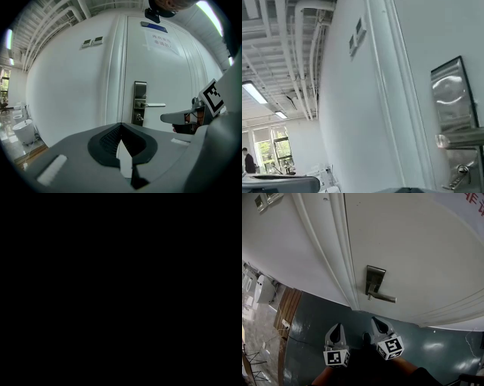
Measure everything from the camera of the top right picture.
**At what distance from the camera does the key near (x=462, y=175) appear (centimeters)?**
I'd estimate 15.4 cm.

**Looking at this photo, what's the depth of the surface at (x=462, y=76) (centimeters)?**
Around 16.6 cm.

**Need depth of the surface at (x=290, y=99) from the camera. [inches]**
Maybe 141.3 in.

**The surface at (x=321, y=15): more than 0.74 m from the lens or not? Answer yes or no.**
yes

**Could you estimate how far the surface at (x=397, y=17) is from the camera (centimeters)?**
Its depth is about 33.6 cm.

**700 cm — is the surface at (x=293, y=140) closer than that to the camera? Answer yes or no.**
yes

